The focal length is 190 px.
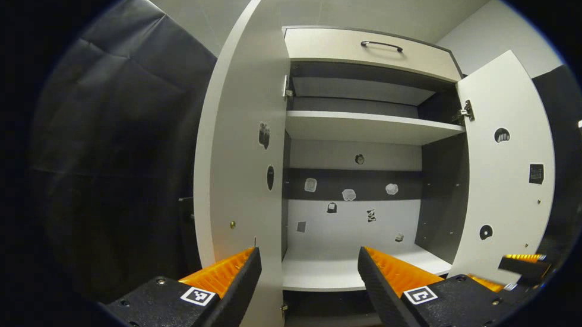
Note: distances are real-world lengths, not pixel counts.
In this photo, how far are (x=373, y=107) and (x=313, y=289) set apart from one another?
649 millimetres

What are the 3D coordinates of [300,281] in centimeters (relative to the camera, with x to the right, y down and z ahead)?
(1.4, 31.5, 36.9)

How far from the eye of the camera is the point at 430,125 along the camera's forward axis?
0.328m

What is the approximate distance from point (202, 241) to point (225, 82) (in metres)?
0.130

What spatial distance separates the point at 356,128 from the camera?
422 mm

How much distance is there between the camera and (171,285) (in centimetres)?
6.6

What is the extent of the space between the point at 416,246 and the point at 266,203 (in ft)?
1.885

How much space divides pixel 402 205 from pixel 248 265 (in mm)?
580

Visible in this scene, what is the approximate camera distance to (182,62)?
1.963 feet

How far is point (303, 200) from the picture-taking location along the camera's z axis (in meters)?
0.570

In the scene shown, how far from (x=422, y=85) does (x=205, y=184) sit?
58.4cm

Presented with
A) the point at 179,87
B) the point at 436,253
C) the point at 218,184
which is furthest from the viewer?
the point at 179,87

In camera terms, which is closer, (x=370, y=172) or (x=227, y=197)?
(x=227, y=197)

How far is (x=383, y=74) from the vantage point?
0.408 m

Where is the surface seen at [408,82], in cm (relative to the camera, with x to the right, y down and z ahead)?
(32.1, -26.4, 41.3)

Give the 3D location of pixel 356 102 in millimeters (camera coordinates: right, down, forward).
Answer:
(220, -242, 596)

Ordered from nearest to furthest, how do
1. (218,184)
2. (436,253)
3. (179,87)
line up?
(218,184), (436,253), (179,87)

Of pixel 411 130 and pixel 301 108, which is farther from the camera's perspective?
pixel 301 108

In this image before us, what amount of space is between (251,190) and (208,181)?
79 millimetres

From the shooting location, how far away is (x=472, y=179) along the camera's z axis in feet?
0.946

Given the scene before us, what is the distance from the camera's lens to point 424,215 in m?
0.490

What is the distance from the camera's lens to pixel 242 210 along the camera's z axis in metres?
0.164

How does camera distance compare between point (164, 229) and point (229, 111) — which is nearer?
point (229, 111)
